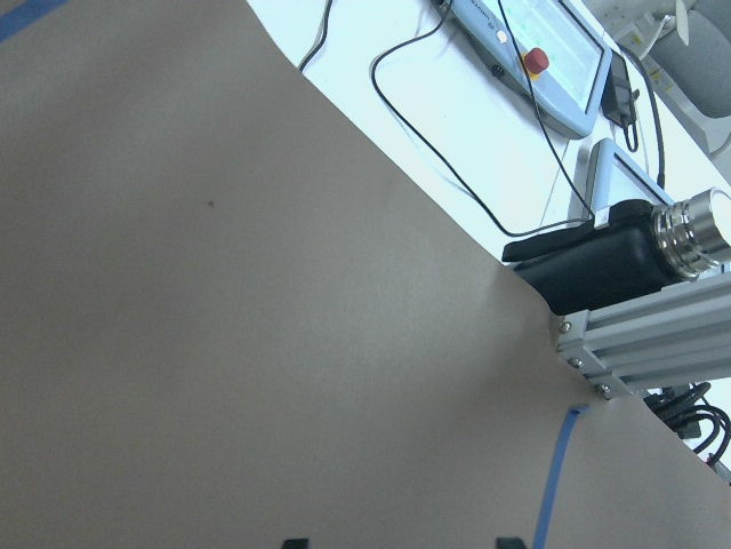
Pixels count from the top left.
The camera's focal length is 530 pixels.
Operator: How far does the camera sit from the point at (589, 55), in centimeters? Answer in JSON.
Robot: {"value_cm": 74.8}
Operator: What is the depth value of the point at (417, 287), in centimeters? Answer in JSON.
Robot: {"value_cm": 33.7}
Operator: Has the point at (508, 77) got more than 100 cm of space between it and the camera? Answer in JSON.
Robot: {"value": false}
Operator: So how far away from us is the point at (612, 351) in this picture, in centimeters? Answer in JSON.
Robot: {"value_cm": 36.8}
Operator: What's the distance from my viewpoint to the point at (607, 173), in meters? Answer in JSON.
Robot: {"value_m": 0.667}
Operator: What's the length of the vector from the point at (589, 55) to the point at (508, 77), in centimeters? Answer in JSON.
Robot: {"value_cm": 19.6}
